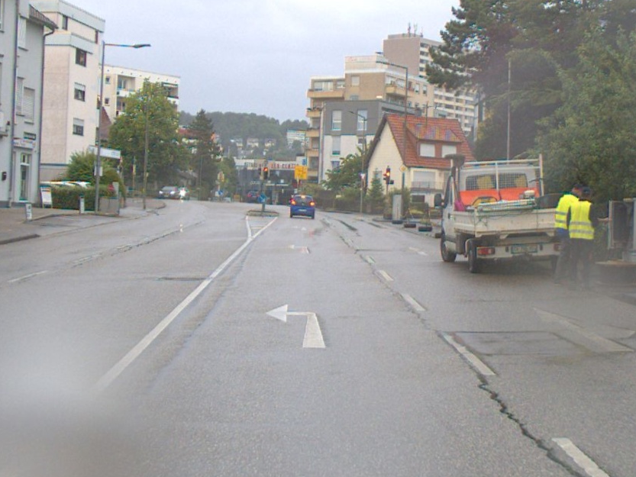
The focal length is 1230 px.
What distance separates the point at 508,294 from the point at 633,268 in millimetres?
3182

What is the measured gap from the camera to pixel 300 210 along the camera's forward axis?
79511 millimetres

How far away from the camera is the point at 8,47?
178 ft

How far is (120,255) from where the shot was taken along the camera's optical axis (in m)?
29.8

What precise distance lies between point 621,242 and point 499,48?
24655mm

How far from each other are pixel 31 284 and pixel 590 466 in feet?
47.6

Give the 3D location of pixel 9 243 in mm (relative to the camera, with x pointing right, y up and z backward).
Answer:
(-8512, -133, -34197)

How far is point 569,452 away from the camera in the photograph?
7.60 m

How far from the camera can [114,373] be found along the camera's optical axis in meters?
10.7

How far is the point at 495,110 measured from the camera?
45.5 metres

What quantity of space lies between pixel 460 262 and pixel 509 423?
64.5 ft

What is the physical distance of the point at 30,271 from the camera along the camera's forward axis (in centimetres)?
2331

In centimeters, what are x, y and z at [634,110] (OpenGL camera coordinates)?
(643, 248, -2488)

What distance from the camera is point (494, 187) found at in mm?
27346

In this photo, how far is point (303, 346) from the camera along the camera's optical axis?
12888 mm

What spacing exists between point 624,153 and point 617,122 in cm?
74

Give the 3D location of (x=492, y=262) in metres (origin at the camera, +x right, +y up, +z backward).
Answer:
(3.56, -0.47, -25.21)
